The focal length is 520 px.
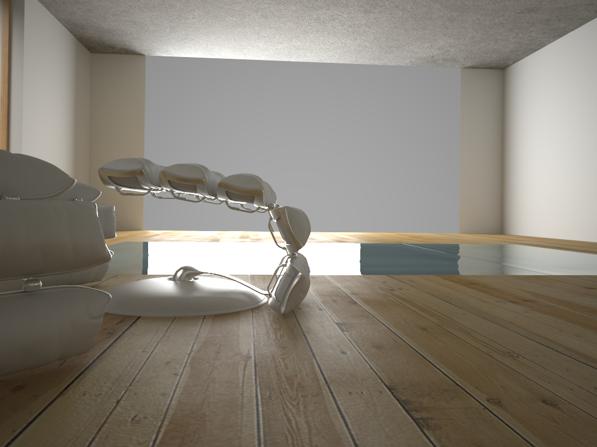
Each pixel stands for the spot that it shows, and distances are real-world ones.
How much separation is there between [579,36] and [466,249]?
3.48m

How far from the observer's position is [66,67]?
6.22 meters

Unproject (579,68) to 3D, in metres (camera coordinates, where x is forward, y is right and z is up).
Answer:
(5.91, 3.22, 1.60)

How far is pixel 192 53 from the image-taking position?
709 cm

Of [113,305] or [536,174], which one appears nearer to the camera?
[113,305]

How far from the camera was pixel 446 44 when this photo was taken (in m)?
6.59

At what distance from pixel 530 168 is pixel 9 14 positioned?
20.9 feet

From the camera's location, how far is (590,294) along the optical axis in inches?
74.0

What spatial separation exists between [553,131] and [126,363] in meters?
6.58

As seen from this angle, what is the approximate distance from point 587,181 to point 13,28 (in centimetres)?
621

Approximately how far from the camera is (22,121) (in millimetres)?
5041

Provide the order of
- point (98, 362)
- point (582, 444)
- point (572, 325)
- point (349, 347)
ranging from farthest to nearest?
point (572, 325)
point (349, 347)
point (98, 362)
point (582, 444)

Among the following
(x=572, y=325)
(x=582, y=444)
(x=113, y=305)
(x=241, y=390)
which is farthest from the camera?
(x=113, y=305)

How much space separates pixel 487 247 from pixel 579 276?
202 cm

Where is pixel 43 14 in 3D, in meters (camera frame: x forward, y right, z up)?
(5.51, -2.72, 2.06)

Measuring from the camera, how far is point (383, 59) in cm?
727

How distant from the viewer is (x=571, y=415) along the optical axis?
735mm

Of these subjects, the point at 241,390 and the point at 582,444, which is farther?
the point at 241,390

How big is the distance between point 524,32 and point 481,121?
175 cm

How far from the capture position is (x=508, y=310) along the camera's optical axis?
1.54 m

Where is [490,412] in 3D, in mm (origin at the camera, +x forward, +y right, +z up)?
(742, 276, -295)

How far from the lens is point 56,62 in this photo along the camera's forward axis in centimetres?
590

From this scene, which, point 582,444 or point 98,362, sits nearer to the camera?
point 582,444
